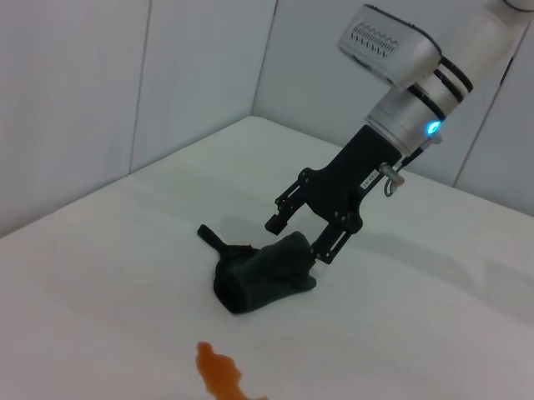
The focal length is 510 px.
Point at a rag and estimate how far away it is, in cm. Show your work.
Pixel: (264, 274)
Edges: (214, 271), (310, 245)
Size in pixels = √((310 − 214)² + (271 − 245)²) = 99 px
Physical size ≈ 10.3 cm
Distance = focal length × physical size ÷ size in pixels = 510 × 10.3 ÷ 99 = 53.1 cm
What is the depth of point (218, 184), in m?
0.688
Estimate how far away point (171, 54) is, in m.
0.638
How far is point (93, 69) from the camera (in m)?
0.519
